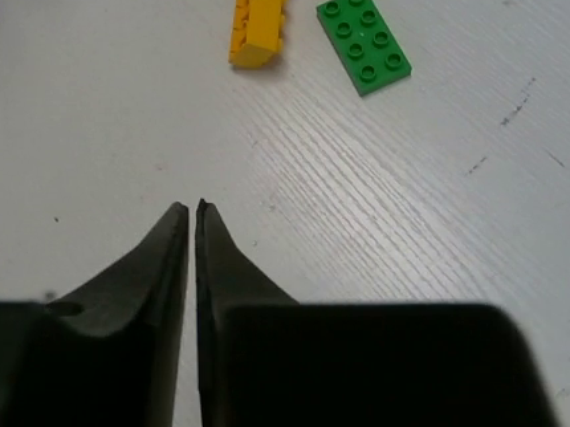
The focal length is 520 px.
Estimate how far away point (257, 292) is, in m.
0.09
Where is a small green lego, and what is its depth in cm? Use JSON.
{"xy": [375, 62], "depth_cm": 30.1}
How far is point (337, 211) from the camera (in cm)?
29.3
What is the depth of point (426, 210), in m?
0.28
